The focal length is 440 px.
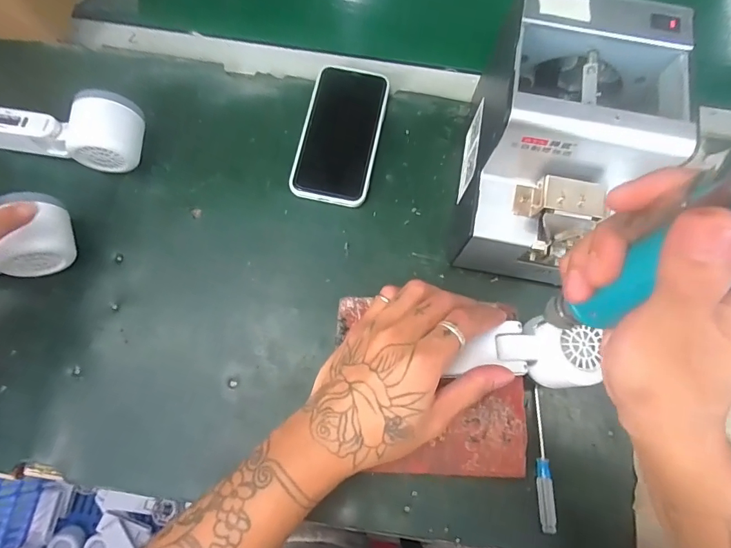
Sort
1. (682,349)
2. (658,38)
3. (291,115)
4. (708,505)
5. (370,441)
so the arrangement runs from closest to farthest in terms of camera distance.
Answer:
(682,349), (708,505), (370,441), (658,38), (291,115)

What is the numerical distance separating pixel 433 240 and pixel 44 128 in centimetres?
36.1

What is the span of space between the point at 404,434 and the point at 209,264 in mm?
237

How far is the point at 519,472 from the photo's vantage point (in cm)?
32.3

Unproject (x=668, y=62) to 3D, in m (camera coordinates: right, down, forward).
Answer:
(0.221, -0.154, 0.320)

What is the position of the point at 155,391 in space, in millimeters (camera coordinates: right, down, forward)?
(-175, 98, 365)

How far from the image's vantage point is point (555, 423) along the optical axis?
0.369 meters

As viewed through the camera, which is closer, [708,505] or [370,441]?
[708,505]

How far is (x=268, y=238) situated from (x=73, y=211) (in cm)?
18.1

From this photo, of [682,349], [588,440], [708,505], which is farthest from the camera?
[588,440]

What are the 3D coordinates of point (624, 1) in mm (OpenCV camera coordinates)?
(182, -192, 309)

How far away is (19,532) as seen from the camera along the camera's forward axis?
893 mm

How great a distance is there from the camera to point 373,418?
0.275 metres

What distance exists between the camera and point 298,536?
1.585 feet

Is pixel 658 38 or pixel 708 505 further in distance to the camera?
pixel 658 38

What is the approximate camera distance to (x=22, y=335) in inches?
14.64

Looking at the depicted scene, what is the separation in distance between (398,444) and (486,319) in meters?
0.105

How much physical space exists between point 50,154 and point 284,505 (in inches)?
15.15

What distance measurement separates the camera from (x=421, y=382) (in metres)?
0.272

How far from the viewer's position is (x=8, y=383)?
36.5cm

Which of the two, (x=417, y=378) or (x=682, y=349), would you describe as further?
(x=417, y=378)

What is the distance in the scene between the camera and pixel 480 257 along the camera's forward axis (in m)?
0.364

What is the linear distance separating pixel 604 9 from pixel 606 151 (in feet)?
0.336
